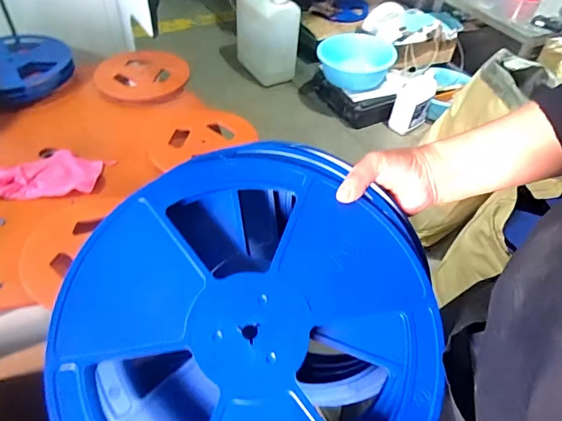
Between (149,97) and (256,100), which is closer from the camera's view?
(149,97)

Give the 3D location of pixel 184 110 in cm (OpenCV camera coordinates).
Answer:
(-25.7, -26.8, 113.0)

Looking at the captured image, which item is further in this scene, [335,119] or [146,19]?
[335,119]

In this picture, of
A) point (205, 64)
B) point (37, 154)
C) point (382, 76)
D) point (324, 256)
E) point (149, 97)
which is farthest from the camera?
point (205, 64)

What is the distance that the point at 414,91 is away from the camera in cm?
189.6

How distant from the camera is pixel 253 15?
193.7 centimetres

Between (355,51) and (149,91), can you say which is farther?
(355,51)

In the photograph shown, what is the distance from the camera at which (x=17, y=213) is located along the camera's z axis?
89.7 cm

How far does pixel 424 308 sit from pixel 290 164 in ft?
0.603

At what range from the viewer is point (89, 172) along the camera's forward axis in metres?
0.978

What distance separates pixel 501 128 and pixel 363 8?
82.81 inches

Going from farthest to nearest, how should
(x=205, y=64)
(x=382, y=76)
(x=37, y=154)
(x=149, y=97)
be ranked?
(x=205, y=64), (x=382, y=76), (x=149, y=97), (x=37, y=154)

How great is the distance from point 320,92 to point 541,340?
1870 millimetres

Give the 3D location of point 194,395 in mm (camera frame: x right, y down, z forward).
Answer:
(-79, 169, 390)

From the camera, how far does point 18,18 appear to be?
4.385ft

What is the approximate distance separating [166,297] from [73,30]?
143.3 centimetres

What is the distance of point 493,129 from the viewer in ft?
1.335

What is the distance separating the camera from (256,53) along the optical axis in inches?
81.12

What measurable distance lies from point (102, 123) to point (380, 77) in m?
1.256

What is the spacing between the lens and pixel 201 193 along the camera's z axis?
40.7 cm

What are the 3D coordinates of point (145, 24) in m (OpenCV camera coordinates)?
(-0.392, -0.538, 1.225)

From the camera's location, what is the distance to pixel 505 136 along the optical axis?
39.7cm

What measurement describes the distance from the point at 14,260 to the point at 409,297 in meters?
0.761
